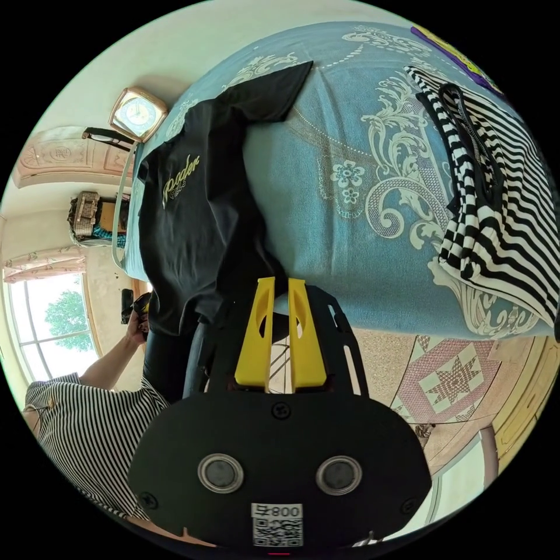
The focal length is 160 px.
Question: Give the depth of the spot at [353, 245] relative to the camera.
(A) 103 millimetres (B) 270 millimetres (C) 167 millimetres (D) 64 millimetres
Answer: C

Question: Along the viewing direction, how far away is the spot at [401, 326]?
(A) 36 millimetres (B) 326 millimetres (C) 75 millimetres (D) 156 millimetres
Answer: D

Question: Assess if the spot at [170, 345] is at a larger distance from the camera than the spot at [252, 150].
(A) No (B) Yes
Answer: B

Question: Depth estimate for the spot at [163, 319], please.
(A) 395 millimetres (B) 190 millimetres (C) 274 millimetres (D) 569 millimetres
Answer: A

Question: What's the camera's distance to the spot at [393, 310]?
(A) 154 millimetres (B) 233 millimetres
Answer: A

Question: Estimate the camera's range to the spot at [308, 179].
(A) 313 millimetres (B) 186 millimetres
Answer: B

